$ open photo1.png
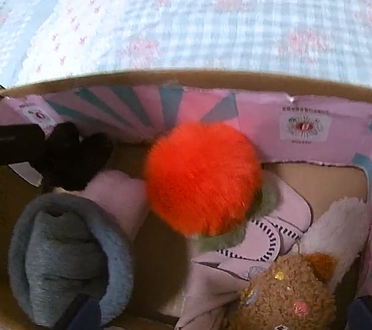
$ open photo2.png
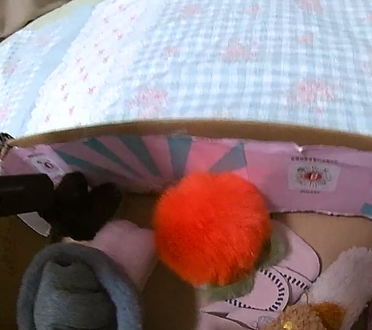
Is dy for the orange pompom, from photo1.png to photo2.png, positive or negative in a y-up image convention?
Negative.
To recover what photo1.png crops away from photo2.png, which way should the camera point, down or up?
Up.
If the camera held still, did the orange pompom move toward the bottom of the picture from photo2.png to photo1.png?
No.
